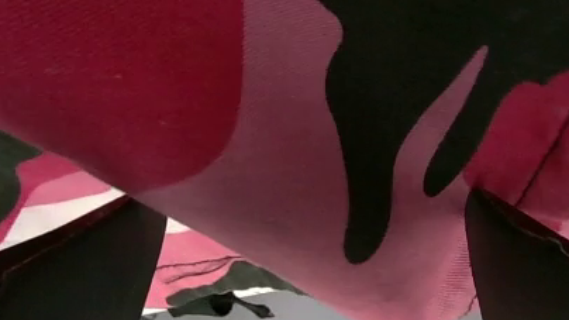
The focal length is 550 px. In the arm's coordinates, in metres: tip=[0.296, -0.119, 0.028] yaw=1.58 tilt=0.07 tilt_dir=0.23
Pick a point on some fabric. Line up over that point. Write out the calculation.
Fabric: at (303, 17)
Where the gripper would land: (313, 199)
Error right in the picture ≈ 0.000 m
Error up in the picture ≈ 0.062 m
Picture right, in the arm's axes = (cos(yaw), sin(yaw)) = (cos(1.58), sin(1.58)) = (-0.009, 1.000)
Picture up, in the arm's axes = (-sin(yaw), cos(yaw)) = (-1.000, -0.009)
Move = error right × picture right + error up × picture up = 0.000 × (-0.009, 1.000) + 0.062 × (-1.000, -0.009) = (-0.062, -0.001) m
Target = tip + move = (0.296, -0.119) + (-0.062, -0.001) = (0.234, -0.120) m
Distance to move = √((-0.062)² + (-0.001)²) = 0.062 m
Lined up already (within 0.02 m)? 0.062 ≥ 0.02, so no
